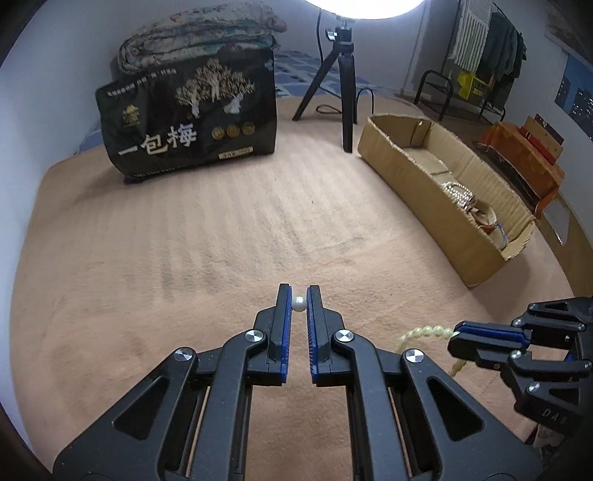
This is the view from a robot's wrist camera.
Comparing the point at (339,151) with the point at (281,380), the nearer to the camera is the point at (281,380).
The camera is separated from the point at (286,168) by 0.290 m.
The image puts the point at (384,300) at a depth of 0.187 m.
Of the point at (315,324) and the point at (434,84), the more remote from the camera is the point at (434,84).
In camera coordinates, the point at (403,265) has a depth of 0.211 m.
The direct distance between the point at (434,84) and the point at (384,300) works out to 2.346 m.
